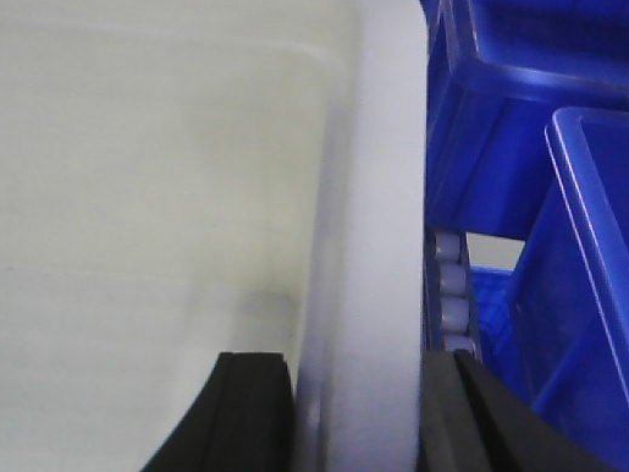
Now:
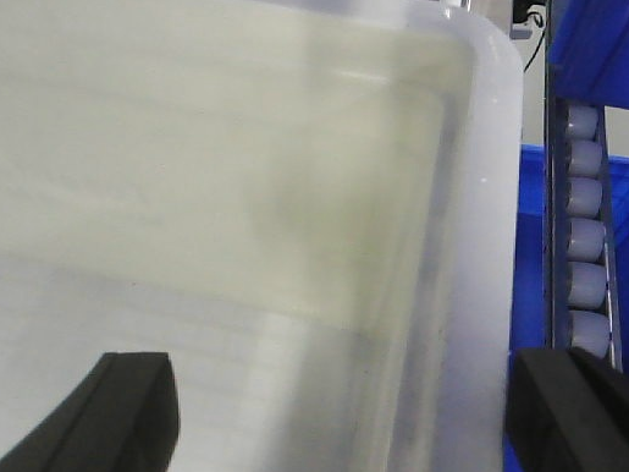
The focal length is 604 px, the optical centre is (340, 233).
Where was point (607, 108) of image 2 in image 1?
[468, 234]
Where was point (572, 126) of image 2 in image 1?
[440, 251]
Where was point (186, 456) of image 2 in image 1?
out of view
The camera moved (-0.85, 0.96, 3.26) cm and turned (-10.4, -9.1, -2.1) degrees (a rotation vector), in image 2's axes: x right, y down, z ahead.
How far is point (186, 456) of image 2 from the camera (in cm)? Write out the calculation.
Same point in image 1: out of view, so can't triangulate
Depth by eye ≈ 32.7 cm
